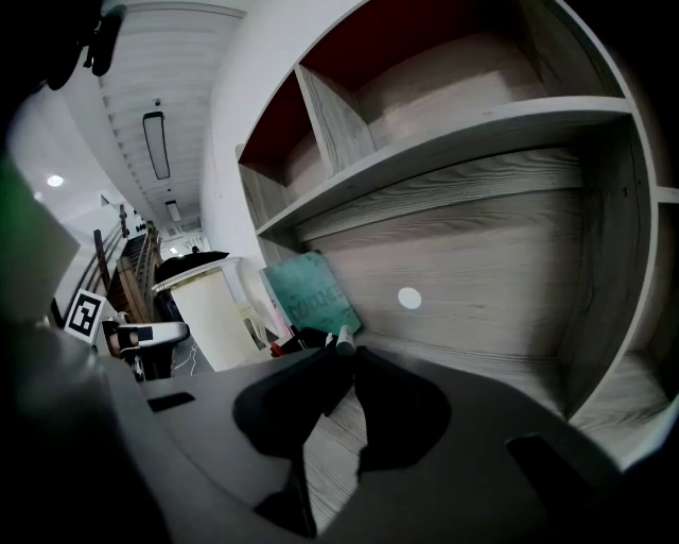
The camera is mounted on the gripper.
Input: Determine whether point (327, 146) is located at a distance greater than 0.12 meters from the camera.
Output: yes
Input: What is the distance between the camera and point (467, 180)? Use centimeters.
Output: It's 16.5 centimeters away.
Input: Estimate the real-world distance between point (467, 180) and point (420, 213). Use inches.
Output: I'd say 3.4 inches.
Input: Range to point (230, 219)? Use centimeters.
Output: About 103.0 centimeters from the camera.
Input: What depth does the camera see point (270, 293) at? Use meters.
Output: That's 0.348 meters.
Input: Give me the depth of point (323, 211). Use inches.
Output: Its depth is about 13.6 inches.
